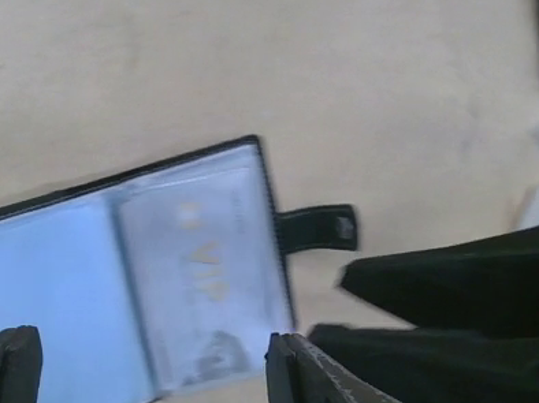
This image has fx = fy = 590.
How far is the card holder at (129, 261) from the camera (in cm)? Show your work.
Physical size ≈ 9.9 cm
Opposite edges: (118, 175), (192, 388)
Size in the image = √((192 - 118)² + (388 - 175)²) = 225 px
Distance = focal length · physical size / size in the image = 590 · 9.9 / 225 = 26.0 cm
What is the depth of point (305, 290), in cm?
31.0
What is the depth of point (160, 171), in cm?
25.3
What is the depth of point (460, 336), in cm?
18.4
